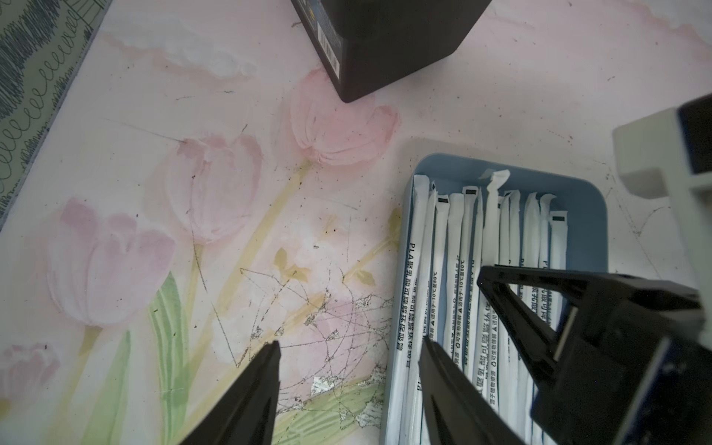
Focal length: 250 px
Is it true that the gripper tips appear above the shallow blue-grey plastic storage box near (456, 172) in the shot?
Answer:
no
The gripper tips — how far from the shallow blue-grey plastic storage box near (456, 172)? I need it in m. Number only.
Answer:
0.200
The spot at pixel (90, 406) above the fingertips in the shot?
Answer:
no
